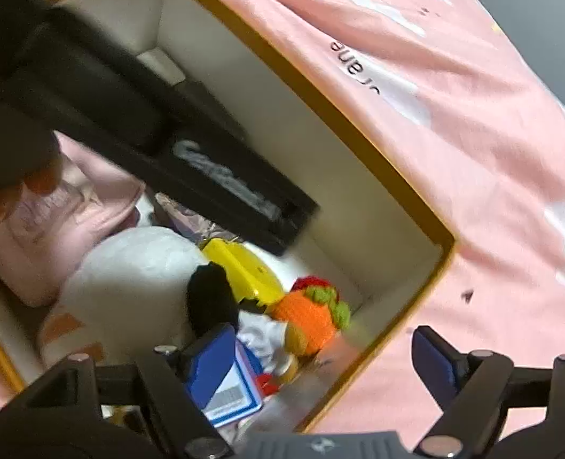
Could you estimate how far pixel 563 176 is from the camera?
454 millimetres

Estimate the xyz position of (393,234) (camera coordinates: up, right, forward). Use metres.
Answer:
(-0.003, 0.074, 0.262)

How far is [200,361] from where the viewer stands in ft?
0.335

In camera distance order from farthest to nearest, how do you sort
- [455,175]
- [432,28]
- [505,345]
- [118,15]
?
[432,28]
[455,175]
[505,345]
[118,15]

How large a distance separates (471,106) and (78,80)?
481 millimetres

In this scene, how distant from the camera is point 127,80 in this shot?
99 millimetres

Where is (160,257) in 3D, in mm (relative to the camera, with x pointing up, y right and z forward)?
(-16, -69, 219)

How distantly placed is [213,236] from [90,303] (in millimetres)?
110

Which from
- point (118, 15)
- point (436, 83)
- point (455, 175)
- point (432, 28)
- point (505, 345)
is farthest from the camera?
point (432, 28)

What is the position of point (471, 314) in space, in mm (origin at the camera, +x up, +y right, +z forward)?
(-82, 180, 346)

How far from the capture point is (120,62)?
96mm

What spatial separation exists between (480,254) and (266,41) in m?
0.292

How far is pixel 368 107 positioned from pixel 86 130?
1.166ft

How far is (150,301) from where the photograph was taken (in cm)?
20.8

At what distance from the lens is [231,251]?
0.272m

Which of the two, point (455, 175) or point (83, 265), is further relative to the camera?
point (455, 175)

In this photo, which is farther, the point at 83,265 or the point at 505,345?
the point at 505,345

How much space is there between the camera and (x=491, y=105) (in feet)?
1.492

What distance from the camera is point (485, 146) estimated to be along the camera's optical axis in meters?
0.437

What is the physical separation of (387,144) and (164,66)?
9.00 inches

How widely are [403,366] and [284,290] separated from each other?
0.107 m

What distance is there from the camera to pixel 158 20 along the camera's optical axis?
1.024 feet

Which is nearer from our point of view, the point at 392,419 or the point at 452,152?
the point at 392,419
